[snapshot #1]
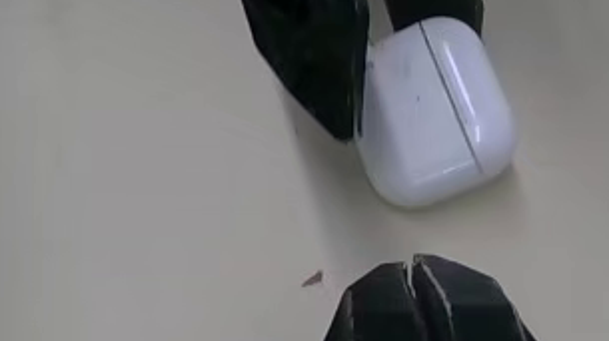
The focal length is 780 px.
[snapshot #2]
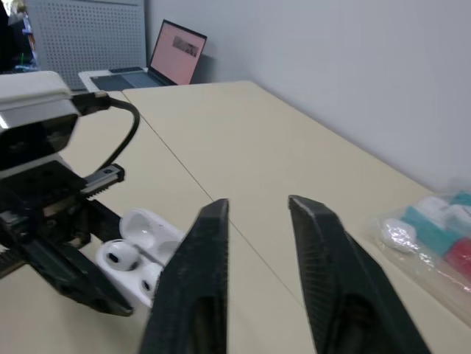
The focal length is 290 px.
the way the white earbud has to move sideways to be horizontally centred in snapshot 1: left.
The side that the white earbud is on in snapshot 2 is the left.
